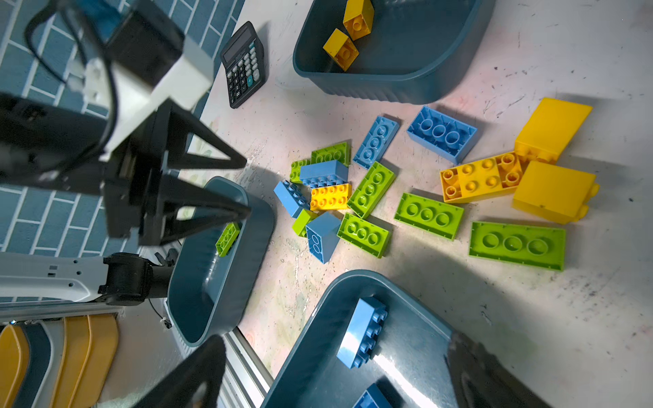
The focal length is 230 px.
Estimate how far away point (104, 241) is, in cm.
66.2
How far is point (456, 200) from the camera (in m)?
0.224
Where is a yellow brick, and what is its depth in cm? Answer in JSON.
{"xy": [554, 193], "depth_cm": 17.3}
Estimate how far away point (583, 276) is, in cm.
17.8
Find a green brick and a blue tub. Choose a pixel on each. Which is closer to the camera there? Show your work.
Green brick: at (515, 244), depth ≈ 19.7 cm
Blue tub: at (212, 282), depth ≈ 46.3 cm
Compare the depths: 19.7 < 46.3
Closer: green brick
